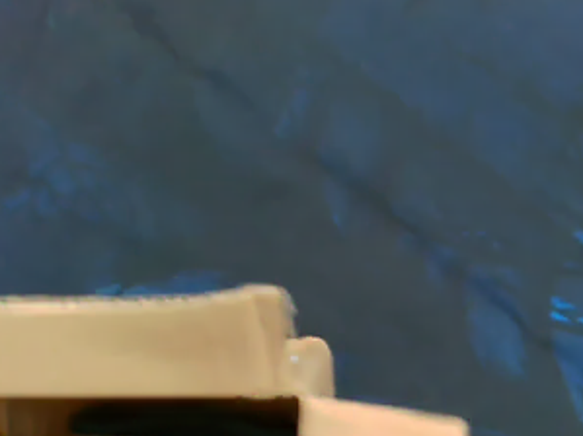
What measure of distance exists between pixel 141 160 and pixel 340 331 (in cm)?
12.6

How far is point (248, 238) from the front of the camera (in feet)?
1.41

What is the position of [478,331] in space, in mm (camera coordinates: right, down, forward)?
(90, 55, 415)

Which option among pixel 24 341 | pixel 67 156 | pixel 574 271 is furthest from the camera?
pixel 67 156

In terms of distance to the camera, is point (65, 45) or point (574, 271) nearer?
point (574, 271)

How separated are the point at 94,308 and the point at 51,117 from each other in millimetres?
223

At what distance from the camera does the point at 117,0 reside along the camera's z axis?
1.441 ft

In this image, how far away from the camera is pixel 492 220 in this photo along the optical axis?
41.7cm

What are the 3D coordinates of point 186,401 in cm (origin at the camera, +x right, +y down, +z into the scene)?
(-4.9, 8.6, 41.2)

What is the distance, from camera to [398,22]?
0.42 m

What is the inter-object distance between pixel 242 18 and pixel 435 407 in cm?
20.8

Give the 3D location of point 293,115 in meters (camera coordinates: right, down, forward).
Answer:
(0.001, -0.049, 0.429)

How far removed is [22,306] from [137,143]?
204 mm

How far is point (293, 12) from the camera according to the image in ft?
1.41

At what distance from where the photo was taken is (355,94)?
426 millimetres

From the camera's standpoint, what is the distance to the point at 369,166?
1.391 feet

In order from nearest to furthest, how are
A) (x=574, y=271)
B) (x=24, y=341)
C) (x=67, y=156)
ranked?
(x=24, y=341) < (x=574, y=271) < (x=67, y=156)

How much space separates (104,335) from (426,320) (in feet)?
0.68

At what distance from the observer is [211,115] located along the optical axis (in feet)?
1.42

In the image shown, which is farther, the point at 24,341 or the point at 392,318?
the point at 392,318

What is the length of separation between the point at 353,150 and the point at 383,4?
0.07 metres

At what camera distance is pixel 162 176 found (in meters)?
0.43
